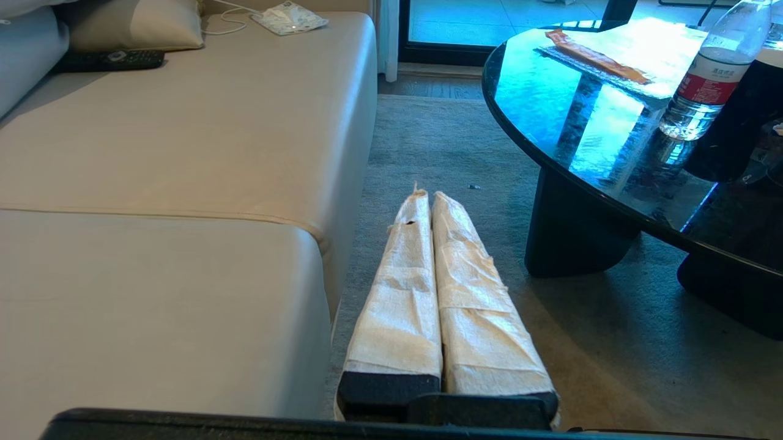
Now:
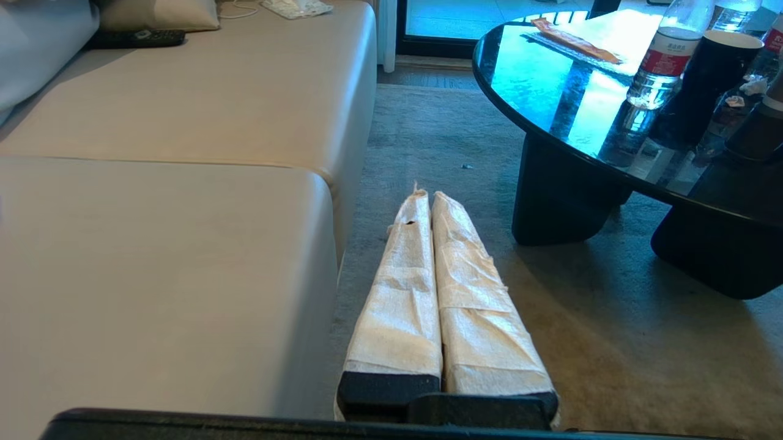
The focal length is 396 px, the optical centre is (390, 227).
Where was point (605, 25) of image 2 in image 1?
[624, 36]
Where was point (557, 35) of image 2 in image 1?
[575, 49]
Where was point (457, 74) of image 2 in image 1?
[463, 82]
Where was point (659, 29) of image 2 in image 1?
[701, 50]
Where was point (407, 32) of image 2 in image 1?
[410, 38]
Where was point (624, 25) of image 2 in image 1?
[646, 36]
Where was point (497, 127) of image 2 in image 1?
[506, 141]
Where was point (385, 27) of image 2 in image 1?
[386, 34]
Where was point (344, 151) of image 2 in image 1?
[337, 194]
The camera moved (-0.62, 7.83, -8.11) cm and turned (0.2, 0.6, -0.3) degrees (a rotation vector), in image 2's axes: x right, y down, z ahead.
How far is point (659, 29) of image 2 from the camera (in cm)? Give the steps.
Match in image 1: (701, 50)
Lens distortion: small
Corrected for the turn = (701, 50) rotated by (-0.2, -0.6, 0.3) degrees = (695, 55)
Parallax in x = 695 - 659 = 36 px
Pixels from centre = 695 - 390 = 305 px
Depth = (focal length * move right - pixels from centre * move ahead) / parallax = (396 * (-0.62) - 305 * (-8.11)) / 36 = (-245.52 - (-2473.55)) / 36 = 2228.03 / 36 = 61.9 cm
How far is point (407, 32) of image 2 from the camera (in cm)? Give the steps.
Match in image 1: (410, 38)
Lens distortion: small
Corrected for the turn = (410, 38) rotated by (-0.2, -0.6, 0.3) degrees = (407, 40)
Parallax in y = 40 - 32 = 8 px, too small to triangulate
Depth ~ 196.6 cm
